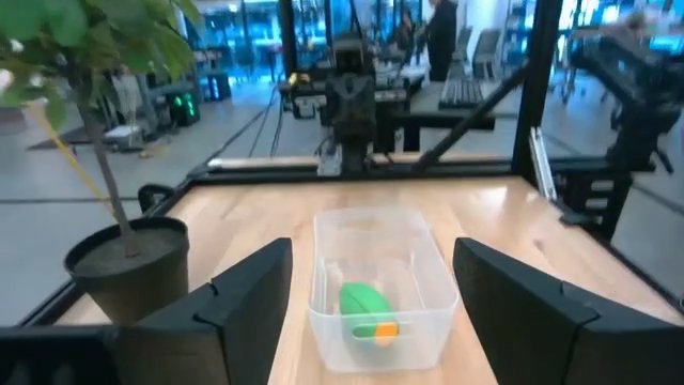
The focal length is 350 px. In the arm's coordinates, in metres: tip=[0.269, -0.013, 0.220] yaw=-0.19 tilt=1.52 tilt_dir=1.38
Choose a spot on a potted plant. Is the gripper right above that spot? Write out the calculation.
Potted plant: pixel (70, 39)
Where the gripper would land: below the image
Error right in the image ≈ -0.199 m
Error up in the image ≈ 0.168 m
Image right, in the arm's axes = (cos(yaw), sin(yaw)) = (cos(-0.19), sin(-0.19)) = (0.982, -0.189)
Image up, in the arm's axes = (-sin(yaw), cos(yaw)) = (0.189, 0.982)
Move = error right · image right + error up · image up = -0.199 · (0.982, -0.189) + 0.168 · (0.189, 0.982) = (-0.164, 0.203) m
Goal = tip + move = (0.269, -0.013) + (-0.164, 0.203) = (0.105, 0.190) m
Length of the move = √((-0.164)² + 0.203²) = 0.261 m
Lined up (within 0.02 m)? 0.261 ≥ 0.02, so no
